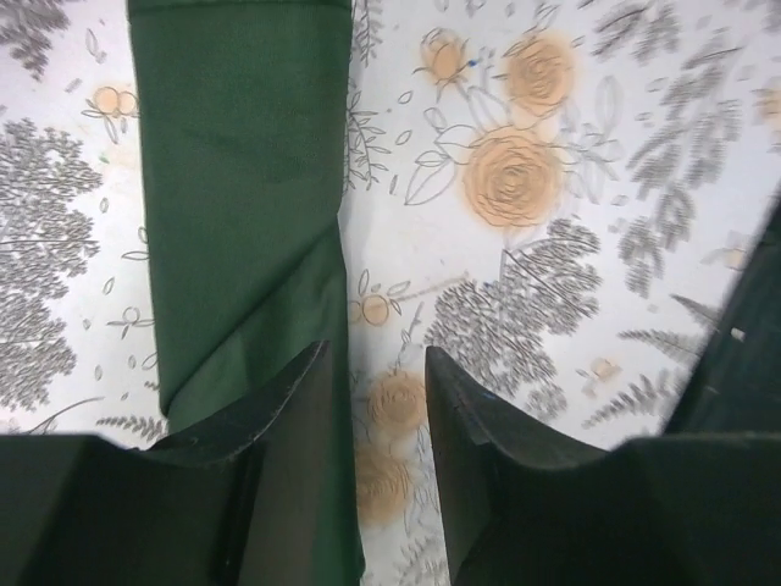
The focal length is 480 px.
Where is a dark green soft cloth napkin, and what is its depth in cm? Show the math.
Location: (242, 78)
Endpoints: (152, 294), (344, 290)
Apparent span = √((344 - 152)² + (294 - 290)²) = 192 px
Actual span ≈ 7.1 cm
Depth = focal length · actual span / apparent span = 480 · 7.1 / 192 = 17.8 cm
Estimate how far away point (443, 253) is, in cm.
19.9
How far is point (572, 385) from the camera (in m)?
0.208
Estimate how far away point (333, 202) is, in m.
0.177
